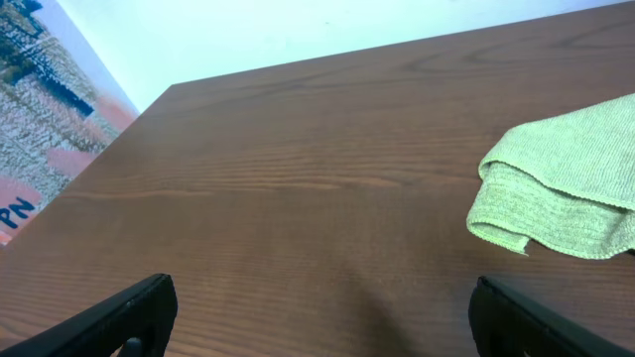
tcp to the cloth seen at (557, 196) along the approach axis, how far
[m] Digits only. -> 0.153
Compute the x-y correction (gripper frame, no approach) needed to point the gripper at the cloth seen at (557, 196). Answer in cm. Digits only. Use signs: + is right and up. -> (19.0, -5.3)
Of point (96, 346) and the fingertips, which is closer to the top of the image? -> the fingertips
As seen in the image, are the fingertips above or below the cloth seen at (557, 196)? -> below
